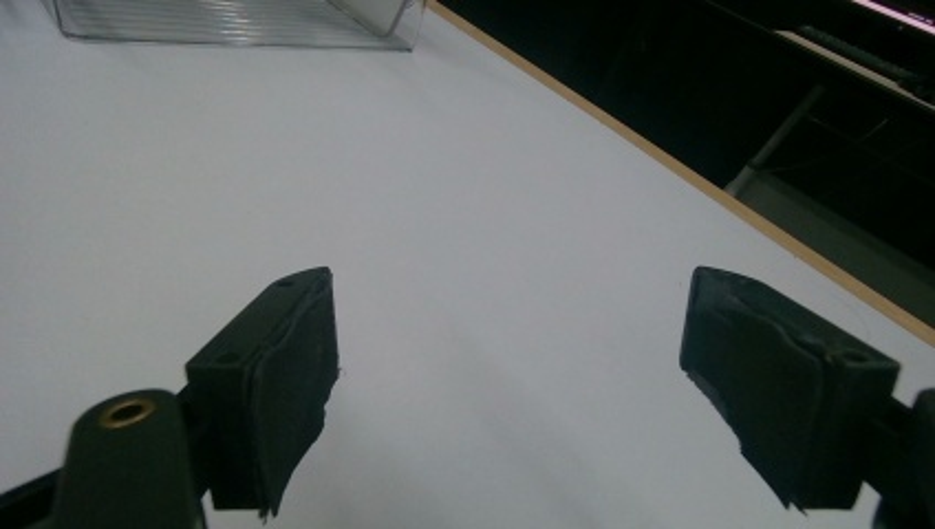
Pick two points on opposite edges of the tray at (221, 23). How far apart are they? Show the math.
Real span ≈ 25.2 cm
Edges: (58, 25), (420, 25)
Span in pixels = 420 - 58 = 362 px
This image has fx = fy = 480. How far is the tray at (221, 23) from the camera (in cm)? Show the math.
Distance = focal length · real span / span in pixels = 480 · 25.2 / 362 = 33.4 cm
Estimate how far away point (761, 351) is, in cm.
7.4
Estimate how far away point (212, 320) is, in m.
0.169
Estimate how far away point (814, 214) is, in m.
1.469
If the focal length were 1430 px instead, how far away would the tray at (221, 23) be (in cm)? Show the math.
Distance = focal length · real span / span in pixels = 1430 · 25.2 / 362 = 99.5 cm
